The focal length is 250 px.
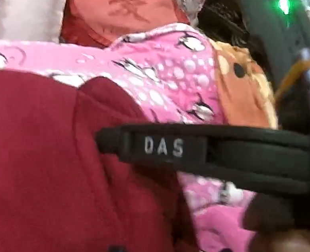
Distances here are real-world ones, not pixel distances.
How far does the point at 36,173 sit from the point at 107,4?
0.68m

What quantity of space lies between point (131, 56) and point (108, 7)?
0.33 metres

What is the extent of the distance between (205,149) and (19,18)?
62.3 centimetres

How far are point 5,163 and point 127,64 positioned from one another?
0.853ft

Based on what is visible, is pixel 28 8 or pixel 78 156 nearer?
pixel 78 156

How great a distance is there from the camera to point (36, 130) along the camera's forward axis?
0.14m

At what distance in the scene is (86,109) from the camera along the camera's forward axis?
16.3 centimetres

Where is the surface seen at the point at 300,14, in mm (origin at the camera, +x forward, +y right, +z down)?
(83, 59, -52)

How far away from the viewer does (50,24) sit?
23.16 inches

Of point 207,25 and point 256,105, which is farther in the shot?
point 207,25

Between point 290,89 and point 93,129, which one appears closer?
point 290,89

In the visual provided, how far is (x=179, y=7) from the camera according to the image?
817 mm

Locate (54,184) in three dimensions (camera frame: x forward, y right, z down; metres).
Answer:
(0.120, -0.054, 0.029)

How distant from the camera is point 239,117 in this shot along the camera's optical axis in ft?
1.26

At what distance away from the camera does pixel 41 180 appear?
11.7 centimetres

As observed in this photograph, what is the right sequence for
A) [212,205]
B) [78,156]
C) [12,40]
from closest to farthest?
[78,156], [212,205], [12,40]

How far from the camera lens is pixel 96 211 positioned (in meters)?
0.12

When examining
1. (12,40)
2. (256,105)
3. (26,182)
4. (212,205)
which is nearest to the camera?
(26,182)

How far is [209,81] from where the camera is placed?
415 millimetres

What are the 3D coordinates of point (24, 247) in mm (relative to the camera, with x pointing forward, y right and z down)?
(88, -60, 50)

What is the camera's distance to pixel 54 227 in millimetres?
105

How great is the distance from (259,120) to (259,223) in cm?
31.8

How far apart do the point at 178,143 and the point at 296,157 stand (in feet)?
0.14
